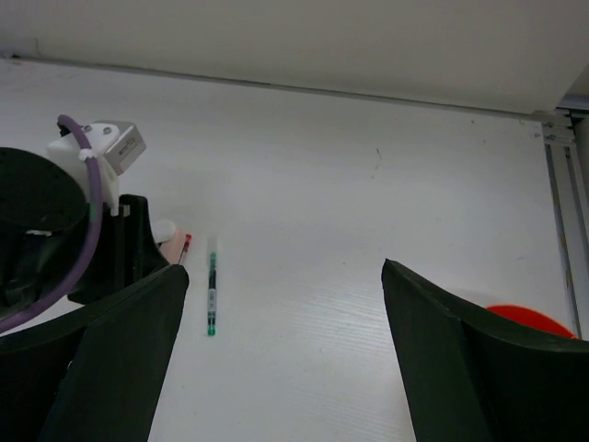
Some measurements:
Which is nearer to the camera, would you say: the surface at (x=567, y=130) or the green pen located at (x=213, y=295)?
Answer: green pen located at (x=213, y=295)
Is the surface at (x=560, y=294) further back in the scene than the surface at (x=349, y=144)? Answer yes or no.
Answer: No
what is distance of the surface at (x=327, y=401) to the camera
(in millimetres) Leave out the unit.
Answer: 413
